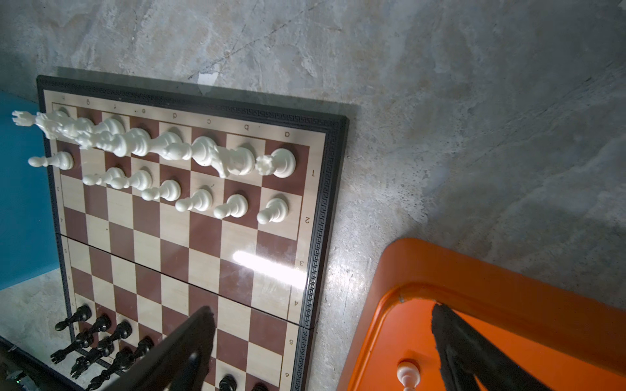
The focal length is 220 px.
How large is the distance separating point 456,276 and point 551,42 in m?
0.123

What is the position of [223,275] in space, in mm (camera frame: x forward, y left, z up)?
(179, 80, -63)

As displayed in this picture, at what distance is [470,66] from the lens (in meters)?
0.124

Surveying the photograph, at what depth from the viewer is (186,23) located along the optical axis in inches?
6.60

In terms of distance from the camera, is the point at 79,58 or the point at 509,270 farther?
the point at 79,58

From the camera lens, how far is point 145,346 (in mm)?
214

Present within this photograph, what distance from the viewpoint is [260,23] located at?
6.00 inches

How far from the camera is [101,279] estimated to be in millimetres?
224

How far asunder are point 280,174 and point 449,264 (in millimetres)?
110

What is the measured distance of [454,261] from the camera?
0.417 feet

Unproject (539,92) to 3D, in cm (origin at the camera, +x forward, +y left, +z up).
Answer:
(11.8, -11.7, 5.1)

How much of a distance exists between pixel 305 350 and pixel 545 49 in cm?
23.1

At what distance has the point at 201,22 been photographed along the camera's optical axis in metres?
0.164

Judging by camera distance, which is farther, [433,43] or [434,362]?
[434,362]

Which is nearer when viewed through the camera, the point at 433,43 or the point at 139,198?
the point at 433,43

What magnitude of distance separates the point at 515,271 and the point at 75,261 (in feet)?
1.279

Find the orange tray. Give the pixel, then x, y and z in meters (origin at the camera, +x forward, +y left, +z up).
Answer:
(474,270), at (0.122, -0.085, -0.041)

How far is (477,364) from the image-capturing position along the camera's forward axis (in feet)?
0.221
